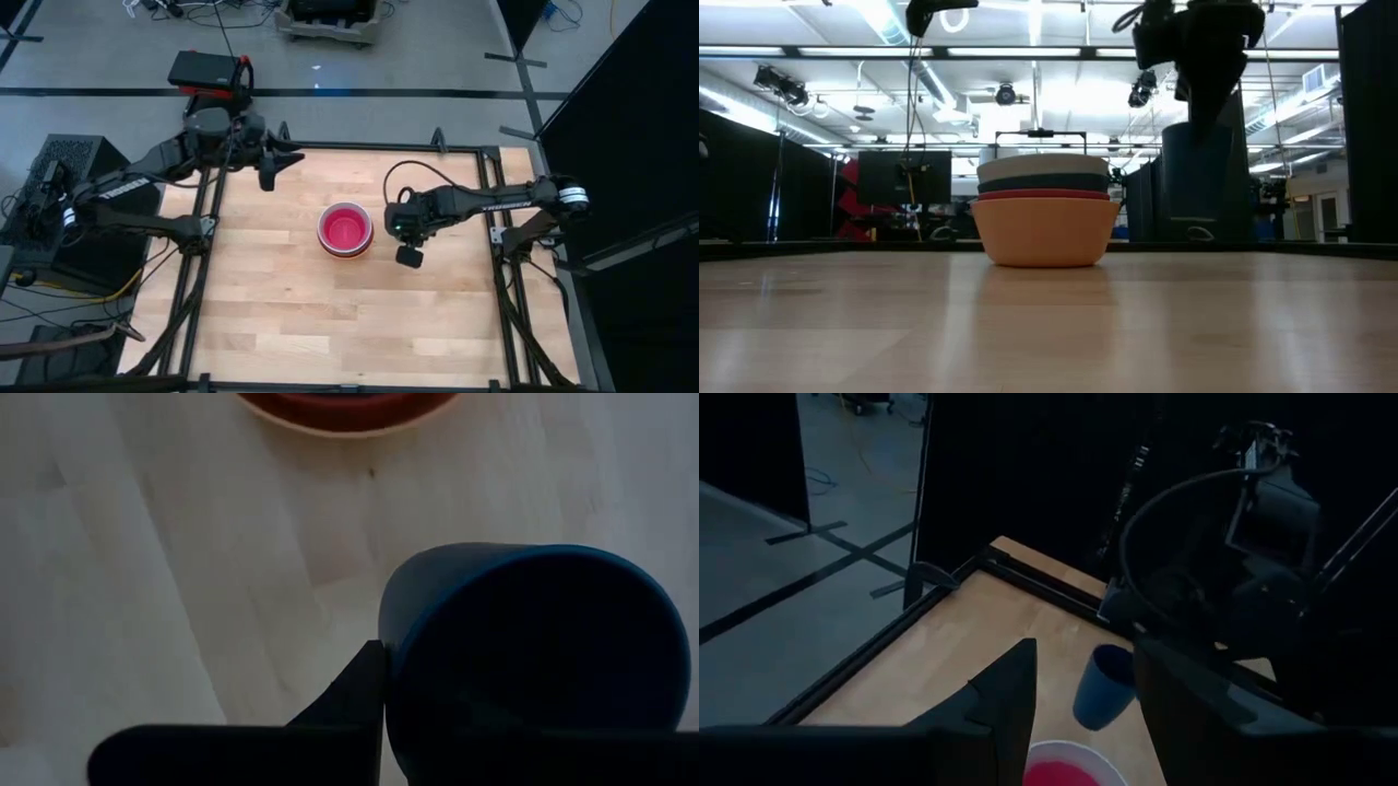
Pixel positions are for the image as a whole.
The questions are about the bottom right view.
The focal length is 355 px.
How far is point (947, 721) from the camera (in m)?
0.059
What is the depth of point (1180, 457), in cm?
117.2
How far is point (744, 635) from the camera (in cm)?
132.2
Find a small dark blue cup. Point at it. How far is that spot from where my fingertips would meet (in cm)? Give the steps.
Where the fingertips would meet: at (1084, 654), depth ≈ 11.0 cm
Small dark blue cup: at (1103, 687), depth ≈ 44.2 cm
Forward = object depth - fingertip depth = 44.2 - 11.0 = 33.2 cm
Right of the fingertips ≈ 5.5 cm
Down from the fingertips ≈ 9.9 cm
Total distance = √(forward² + right² + down²) = √(33.2² + 5.5² + 9.9²) = 35.1 cm
